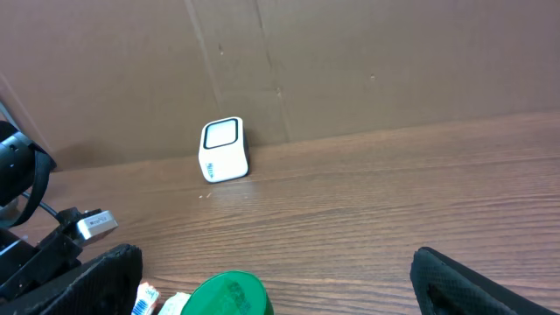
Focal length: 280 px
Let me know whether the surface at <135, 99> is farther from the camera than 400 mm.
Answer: yes
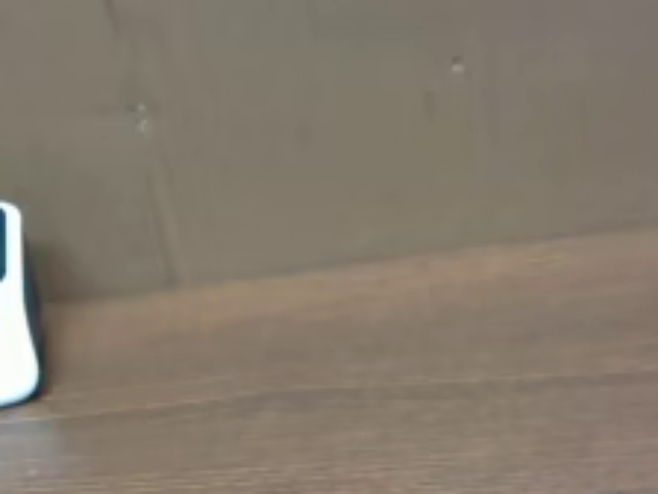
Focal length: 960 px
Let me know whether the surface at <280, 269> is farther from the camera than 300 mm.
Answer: yes
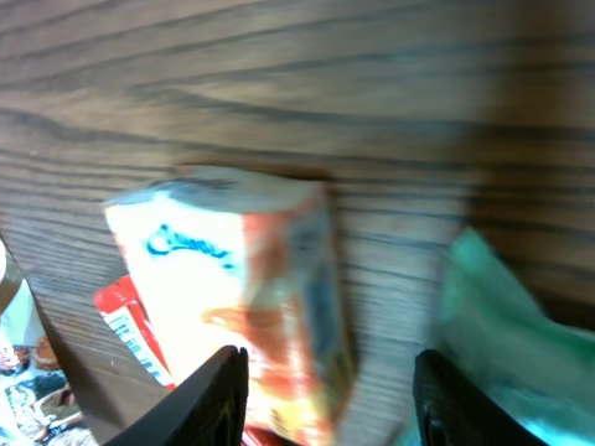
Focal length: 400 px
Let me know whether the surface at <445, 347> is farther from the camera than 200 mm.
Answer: no
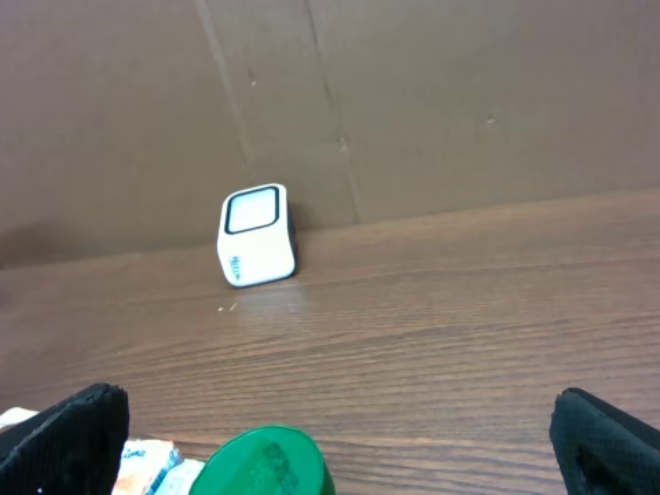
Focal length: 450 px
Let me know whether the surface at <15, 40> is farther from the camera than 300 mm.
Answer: yes
